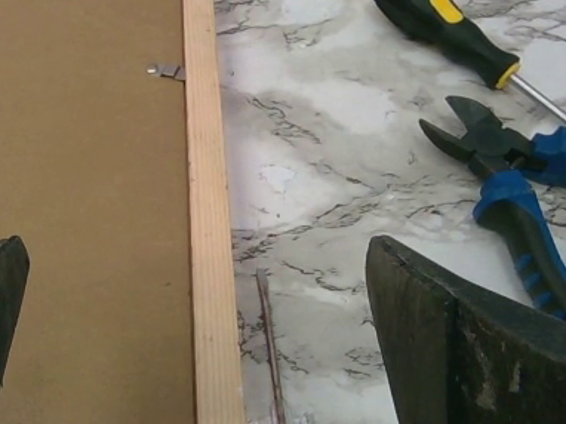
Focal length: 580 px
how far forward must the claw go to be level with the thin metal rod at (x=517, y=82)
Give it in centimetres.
Roughly 12 cm.
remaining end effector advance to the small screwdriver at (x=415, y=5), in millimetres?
Roughly 163 mm.
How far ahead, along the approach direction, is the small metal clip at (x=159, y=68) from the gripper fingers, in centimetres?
Roughly 14 cm.
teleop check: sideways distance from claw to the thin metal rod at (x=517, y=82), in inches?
6 in to the right.
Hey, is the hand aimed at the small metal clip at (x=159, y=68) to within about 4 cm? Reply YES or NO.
NO.
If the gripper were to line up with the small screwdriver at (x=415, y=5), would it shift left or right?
Right.
